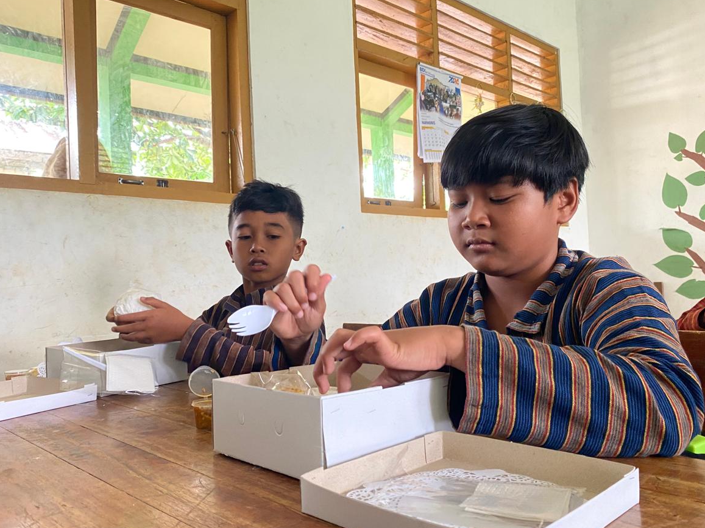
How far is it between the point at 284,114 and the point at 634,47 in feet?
9.12

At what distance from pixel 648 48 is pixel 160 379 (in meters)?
3.88

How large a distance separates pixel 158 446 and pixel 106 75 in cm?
160

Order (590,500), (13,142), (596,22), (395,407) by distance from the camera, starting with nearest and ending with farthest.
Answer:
(590,500) < (395,407) < (13,142) < (596,22)

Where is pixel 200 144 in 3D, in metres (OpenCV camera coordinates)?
(-0.59, -0.46, 2.15)

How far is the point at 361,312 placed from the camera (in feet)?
8.54

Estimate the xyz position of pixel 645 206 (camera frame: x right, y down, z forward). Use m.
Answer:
(1.96, -0.39, 3.80)

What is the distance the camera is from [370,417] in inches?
21.6

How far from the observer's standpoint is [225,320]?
1.42 meters

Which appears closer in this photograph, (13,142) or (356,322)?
(13,142)

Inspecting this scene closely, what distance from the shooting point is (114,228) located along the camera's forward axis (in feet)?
6.01

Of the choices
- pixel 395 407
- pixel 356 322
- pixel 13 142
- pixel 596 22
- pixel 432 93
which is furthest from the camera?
pixel 596 22

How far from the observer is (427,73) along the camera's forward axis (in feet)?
9.96

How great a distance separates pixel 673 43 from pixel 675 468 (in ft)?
12.8

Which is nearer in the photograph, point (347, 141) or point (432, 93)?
point (347, 141)

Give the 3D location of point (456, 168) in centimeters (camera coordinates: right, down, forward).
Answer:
(16, -15, 86)

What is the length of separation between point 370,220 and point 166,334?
155 cm

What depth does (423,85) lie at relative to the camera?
3016 mm

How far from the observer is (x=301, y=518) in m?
0.45

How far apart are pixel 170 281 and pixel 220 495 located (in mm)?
1554

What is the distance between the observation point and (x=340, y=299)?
2.50 metres

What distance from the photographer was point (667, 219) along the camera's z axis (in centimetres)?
371
